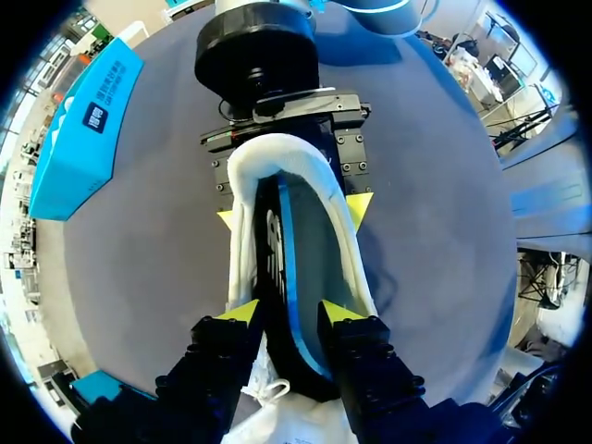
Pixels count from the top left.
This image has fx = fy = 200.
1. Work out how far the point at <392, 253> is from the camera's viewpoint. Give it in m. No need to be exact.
0.18 metres.
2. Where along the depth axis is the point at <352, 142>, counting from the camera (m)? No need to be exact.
Its depth is about 0.12 metres.
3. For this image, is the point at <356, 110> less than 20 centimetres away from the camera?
yes
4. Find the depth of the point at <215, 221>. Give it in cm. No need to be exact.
It's about 20 centimetres away.
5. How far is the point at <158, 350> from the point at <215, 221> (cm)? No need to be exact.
About 22 centimetres, straight-line.
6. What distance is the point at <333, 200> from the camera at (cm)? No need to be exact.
The camera is 9 centimetres from the point at <333, 200>.
